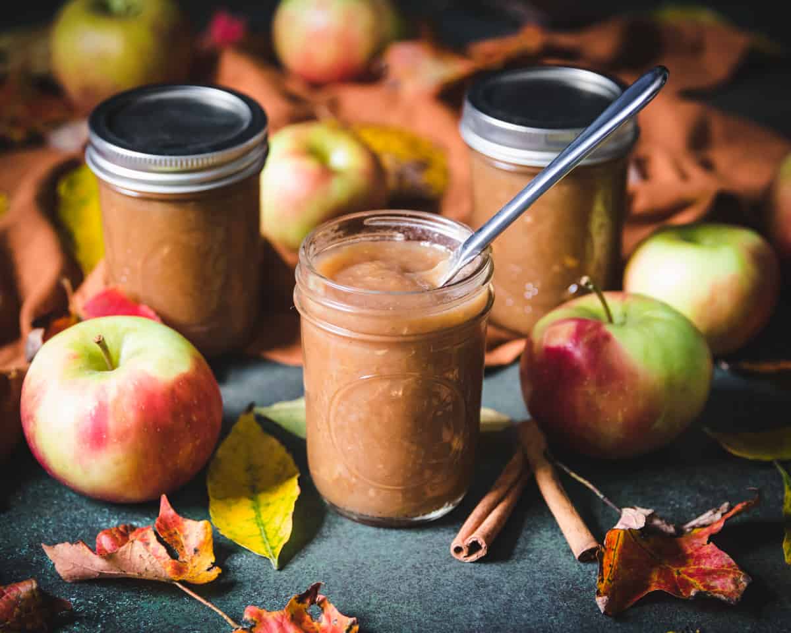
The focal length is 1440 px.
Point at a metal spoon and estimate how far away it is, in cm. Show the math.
Pixel: (560, 167)
Edges: (436, 285), (666, 68)
Span in pixels = √((666 - 436)² + (285 - 68)²) = 316 px
True span ≈ 11.0 cm
Depth = focal length · true span / span in pixels = 1440 · 11.0 / 316 = 50.1 cm
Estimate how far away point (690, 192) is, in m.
0.731
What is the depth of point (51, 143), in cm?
76.1
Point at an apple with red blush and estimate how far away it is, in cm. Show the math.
Pixel: (120, 408)
Edges: (22, 389), (218, 427)
Span in pixels = √((218 - 22)² + (427 - 389)²) = 200 px
True span ≈ 7.4 cm
Depth = focal length · true span / span in pixels = 1440 · 7.4 / 200 = 53.3 cm
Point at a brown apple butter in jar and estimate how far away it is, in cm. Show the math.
Pixel: (391, 364)
Edges: (387, 213), (396, 523)
Span in pixels = √((396 - 387)² + (523 - 213)²) = 310 px
True span ≈ 11.3 cm
Depth = focal length · true span / span in pixels = 1440 · 11.3 / 310 = 52.5 cm
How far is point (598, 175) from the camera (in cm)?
61.4
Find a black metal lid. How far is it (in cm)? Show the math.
Pixel: (175, 138)
Edges: (88, 142), (265, 133)
Span in pixels = √((265 - 88)² + (142 - 133)²) = 177 px
True span ≈ 7.5 cm
Depth = focal length · true span / span in pixels = 1440 · 7.5 / 177 = 61.0 cm
